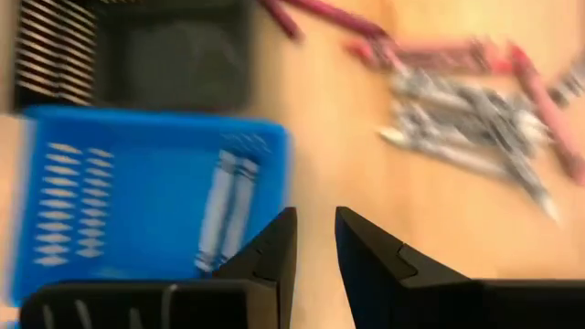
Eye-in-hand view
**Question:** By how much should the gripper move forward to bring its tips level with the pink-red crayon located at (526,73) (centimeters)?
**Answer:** I'd say 9.6 centimeters.

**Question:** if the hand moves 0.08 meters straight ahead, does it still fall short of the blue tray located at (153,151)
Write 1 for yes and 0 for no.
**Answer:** 1

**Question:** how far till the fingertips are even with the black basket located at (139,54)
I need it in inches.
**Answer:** About 5.6 inches along the axis.

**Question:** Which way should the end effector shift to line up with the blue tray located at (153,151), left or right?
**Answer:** From what I can see, left.

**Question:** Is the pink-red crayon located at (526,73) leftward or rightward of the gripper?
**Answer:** The answer is right.

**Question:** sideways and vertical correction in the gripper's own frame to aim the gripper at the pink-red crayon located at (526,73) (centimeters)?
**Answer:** Move 13.6 centimeters to the right and 4.5 centimeters up.

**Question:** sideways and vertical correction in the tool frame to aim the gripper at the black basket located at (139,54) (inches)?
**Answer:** To center the black basket located at (139,54) on the tool axis, the gripper moves 5.0 inches to the left and 2.2 inches up.

